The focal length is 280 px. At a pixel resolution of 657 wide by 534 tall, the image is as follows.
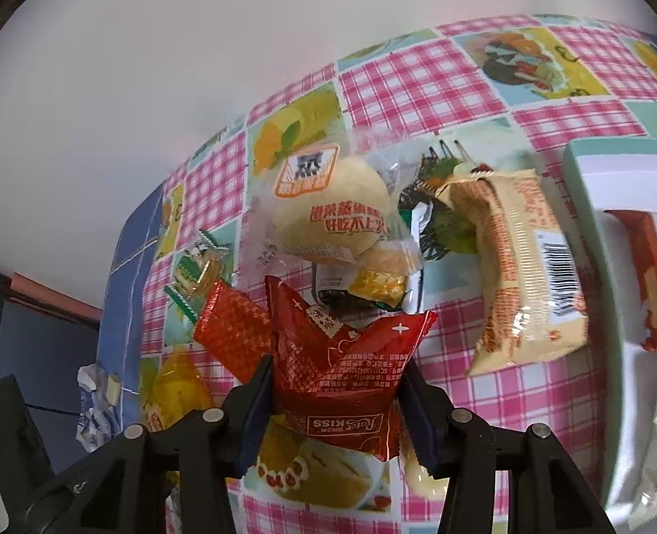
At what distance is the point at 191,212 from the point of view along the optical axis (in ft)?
1.063

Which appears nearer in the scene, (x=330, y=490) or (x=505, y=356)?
(x=505, y=356)

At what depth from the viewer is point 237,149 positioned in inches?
11.88

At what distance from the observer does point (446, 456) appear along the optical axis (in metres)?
0.058

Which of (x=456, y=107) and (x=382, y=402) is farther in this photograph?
(x=456, y=107)

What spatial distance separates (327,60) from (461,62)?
15.8 cm

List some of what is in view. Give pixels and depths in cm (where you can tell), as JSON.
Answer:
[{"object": "red pack", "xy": [340, 376], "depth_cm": 9.0}, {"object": "tray", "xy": [627, 376]}]

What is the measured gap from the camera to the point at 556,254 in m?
0.090

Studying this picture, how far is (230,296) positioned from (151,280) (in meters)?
0.218

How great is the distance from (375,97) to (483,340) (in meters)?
0.217

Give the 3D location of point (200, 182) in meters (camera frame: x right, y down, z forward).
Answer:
(-0.166, -0.112, 0.329)

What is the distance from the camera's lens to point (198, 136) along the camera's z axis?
36.2cm

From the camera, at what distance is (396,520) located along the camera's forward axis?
10.4 centimetres

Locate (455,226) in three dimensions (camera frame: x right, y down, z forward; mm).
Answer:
(73, -25, 151)

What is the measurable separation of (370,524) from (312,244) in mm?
159

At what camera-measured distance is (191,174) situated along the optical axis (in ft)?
1.152

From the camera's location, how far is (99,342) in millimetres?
409

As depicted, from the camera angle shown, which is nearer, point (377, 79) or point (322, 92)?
point (377, 79)
